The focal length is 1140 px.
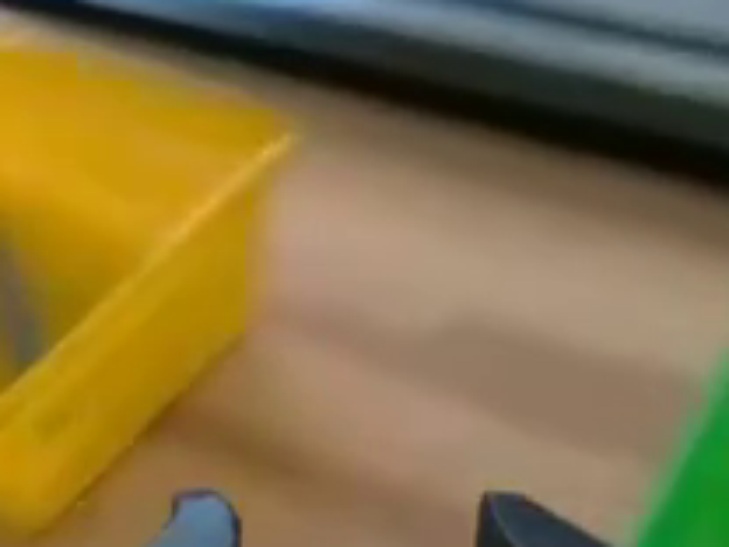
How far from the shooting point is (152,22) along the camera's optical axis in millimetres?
406

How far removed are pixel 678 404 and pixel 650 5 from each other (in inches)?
71.45

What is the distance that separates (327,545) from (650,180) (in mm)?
148

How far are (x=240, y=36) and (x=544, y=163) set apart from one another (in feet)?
0.374

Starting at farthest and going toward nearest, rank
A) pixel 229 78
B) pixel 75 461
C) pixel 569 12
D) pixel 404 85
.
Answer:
1. pixel 569 12
2. pixel 229 78
3. pixel 404 85
4. pixel 75 461

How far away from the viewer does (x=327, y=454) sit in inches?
10.78

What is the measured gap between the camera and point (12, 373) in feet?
0.985

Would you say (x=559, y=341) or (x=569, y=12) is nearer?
(x=559, y=341)

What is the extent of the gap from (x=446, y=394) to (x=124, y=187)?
110 millimetres

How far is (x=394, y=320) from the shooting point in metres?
0.304

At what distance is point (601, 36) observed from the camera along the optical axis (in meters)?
1.927

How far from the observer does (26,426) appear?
0.228 metres

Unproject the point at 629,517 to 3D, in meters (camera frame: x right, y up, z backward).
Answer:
(0.058, -0.054, -0.254)

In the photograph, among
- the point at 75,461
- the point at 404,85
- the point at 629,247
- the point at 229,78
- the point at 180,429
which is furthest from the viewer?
the point at 229,78

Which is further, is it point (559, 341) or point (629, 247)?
point (629, 247)

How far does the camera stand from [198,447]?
10.94 inches

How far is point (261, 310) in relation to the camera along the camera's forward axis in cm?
31.0

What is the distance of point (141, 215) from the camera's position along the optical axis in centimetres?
32.0

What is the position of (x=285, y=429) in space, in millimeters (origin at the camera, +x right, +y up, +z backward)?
(-20, -39, -280)

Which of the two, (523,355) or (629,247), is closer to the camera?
(523,355)

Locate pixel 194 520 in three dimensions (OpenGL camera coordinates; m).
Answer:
(-0.015, -0.021, -0.095)
